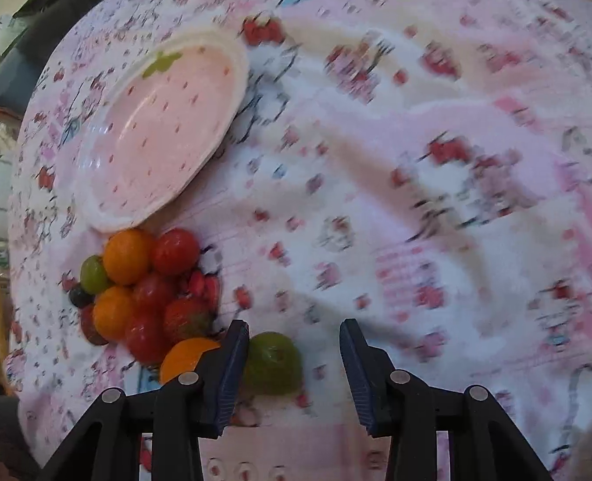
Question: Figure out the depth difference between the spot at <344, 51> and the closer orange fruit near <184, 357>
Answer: 0.039 metres

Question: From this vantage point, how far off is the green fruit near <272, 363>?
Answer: 0.114 metres

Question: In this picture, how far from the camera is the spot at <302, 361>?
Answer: 0.126 metres

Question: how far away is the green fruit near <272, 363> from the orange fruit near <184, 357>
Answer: 0.044 metres

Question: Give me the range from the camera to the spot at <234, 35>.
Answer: 0.188 metres

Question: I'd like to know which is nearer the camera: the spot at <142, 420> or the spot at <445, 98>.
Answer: the spot at <142, 420>

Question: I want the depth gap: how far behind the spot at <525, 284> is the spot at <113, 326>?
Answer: 0.053 metres

